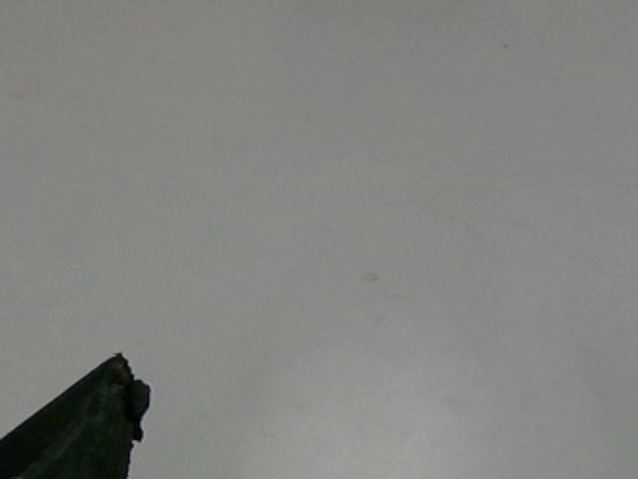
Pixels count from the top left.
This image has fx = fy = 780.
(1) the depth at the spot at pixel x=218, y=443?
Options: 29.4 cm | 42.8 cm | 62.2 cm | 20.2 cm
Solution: 20.2 cm
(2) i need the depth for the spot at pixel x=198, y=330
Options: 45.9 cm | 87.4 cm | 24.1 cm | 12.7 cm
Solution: 24.1 cm
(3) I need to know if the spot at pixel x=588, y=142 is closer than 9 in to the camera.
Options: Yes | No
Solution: No
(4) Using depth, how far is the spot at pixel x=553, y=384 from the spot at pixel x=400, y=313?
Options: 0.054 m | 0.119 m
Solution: 0.054 m
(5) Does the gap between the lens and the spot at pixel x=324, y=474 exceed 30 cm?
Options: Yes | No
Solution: No
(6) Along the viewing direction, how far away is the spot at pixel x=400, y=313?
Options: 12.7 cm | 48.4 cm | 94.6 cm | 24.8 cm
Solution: 24.8 cm
